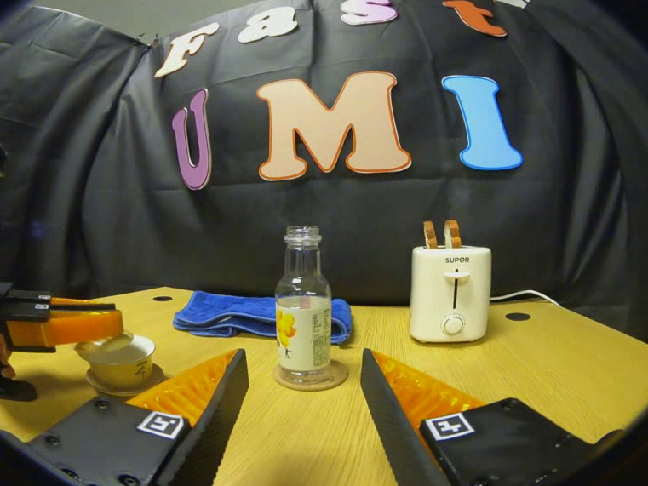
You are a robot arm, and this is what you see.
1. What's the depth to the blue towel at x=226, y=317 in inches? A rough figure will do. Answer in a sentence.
The depth of the blue towel at x=226, y=317 is 17 in.
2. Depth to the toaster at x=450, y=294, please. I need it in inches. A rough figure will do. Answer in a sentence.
The photo places the toaster at x=450, y=294 at a depth of 14 in.
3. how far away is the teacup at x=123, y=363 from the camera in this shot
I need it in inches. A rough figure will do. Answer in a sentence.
From where the picture was taken, the teacup at x=123, y=363 is about 7 in away.
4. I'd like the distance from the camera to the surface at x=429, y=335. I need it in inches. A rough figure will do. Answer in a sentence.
By my estimate, the surface at x=429, y=335 is 15 in from the camera.
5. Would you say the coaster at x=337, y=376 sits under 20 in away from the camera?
Yep
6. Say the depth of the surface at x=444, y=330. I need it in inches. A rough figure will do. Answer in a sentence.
The surface at x=444, y=330 has a depth from the camera of 14 in.
